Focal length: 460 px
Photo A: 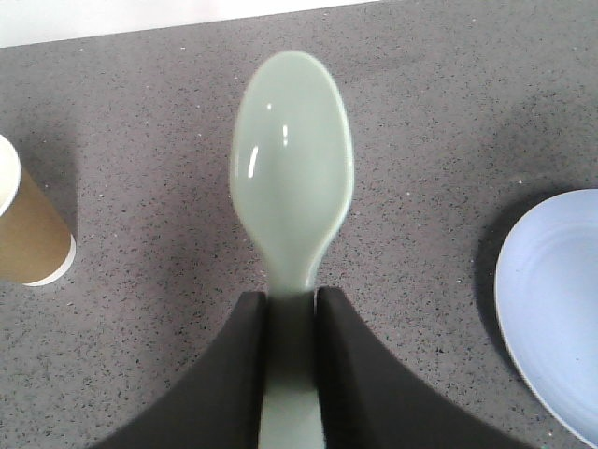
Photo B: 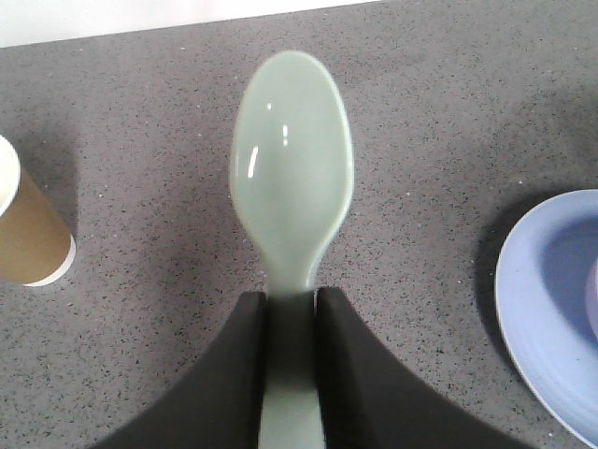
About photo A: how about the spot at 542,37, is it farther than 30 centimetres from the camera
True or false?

true

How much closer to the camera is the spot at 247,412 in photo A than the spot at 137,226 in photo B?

35.5 centimetres

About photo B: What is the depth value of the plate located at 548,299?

~39.0 centimetres

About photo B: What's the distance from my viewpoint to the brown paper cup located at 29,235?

~33.4 centimetres

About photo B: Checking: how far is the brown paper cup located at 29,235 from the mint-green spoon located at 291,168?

~28.0 centimetres

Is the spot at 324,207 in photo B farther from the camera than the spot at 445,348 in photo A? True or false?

false

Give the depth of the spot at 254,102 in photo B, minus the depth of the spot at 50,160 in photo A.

-32.2 centimetres

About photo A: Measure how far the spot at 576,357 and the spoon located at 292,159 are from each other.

~35.8 centimetres

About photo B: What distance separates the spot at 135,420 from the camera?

~6.6 centimetres

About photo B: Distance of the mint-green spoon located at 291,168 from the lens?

~12.9 centimetres

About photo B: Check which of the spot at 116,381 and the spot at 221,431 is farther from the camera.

the spot at 116,381

